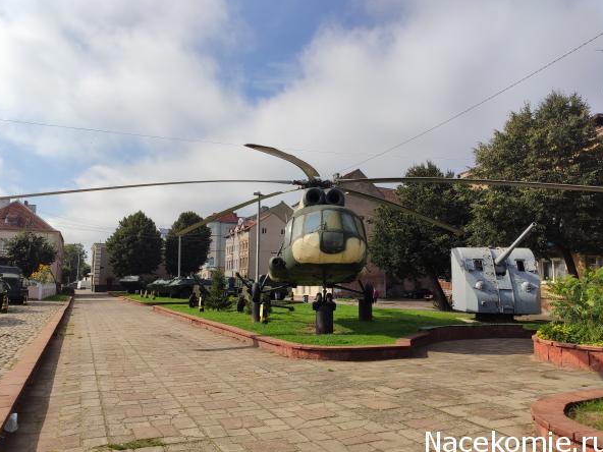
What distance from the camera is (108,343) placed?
36.8ft

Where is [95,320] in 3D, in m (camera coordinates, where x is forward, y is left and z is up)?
(18.69, 8.26, -3.78)

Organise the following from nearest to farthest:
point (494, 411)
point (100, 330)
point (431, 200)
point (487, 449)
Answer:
point (487, 449) < point (494, 411) < point (100, 330) < point (431, 200)

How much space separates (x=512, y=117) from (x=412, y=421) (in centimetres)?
2026

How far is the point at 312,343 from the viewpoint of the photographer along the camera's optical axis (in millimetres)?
9291

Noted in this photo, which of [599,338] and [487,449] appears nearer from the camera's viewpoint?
[487,449]

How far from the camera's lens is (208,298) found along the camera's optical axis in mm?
20983

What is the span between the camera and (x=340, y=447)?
4.16 meters

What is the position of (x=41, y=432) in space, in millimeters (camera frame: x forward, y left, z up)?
(4638, 2584, -2049)

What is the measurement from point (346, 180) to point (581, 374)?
240 inches

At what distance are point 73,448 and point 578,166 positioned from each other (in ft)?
66.0

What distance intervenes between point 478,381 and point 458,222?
2145 centimetres

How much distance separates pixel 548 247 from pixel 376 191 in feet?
97.4

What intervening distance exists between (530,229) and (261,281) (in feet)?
27.4

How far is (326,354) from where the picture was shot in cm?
878

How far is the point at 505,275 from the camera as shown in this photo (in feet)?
49.6

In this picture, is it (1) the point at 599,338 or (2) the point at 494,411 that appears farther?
(1) the point at 599,338

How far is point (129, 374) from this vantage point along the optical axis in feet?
24.5

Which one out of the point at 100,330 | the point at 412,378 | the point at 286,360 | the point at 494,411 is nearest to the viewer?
the point at 494,411

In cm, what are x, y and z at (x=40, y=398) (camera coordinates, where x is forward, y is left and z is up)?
(600, 336, -222)

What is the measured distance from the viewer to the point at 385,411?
5255 mm

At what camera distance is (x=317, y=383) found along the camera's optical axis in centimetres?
681

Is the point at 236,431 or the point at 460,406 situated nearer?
the point at 236,431
